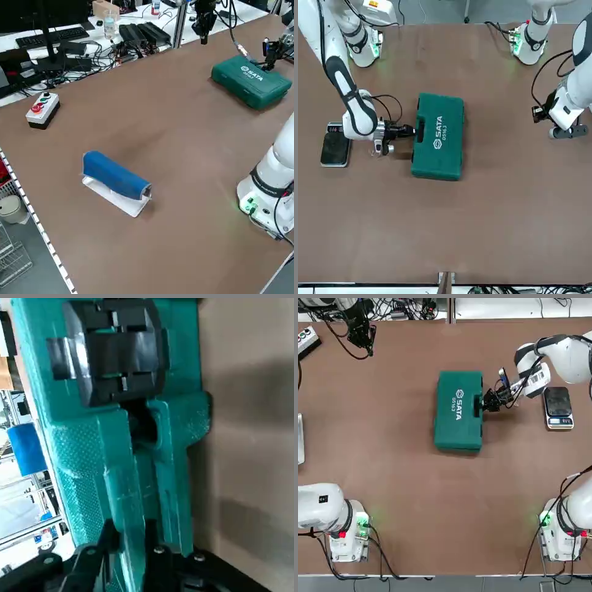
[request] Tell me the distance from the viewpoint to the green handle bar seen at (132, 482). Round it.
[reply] 13 cm
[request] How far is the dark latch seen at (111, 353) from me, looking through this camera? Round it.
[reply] 11 cm
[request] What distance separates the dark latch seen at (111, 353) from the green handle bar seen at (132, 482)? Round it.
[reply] 7 cm
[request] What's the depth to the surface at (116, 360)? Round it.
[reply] 11 cm
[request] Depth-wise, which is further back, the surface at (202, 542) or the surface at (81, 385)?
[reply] the surface at (202, 542)
